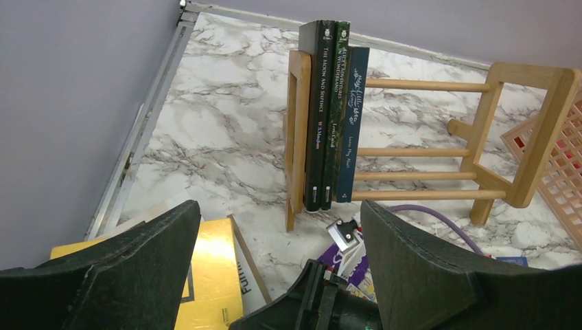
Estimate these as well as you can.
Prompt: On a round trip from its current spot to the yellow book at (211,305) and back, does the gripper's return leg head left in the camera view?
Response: No.

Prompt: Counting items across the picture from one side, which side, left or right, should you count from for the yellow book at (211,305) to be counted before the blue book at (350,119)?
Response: Left.

